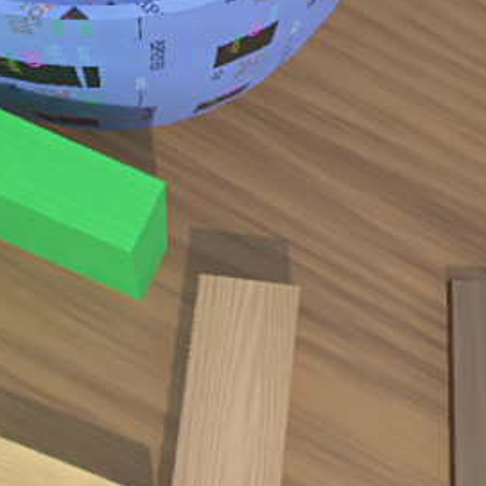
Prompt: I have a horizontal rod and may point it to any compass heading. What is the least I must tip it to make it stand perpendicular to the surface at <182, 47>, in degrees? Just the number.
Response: 1

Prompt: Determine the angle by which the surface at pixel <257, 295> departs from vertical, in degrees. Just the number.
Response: 90

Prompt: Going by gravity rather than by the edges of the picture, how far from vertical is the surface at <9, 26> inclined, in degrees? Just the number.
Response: 0

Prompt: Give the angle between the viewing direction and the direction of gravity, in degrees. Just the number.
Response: 15

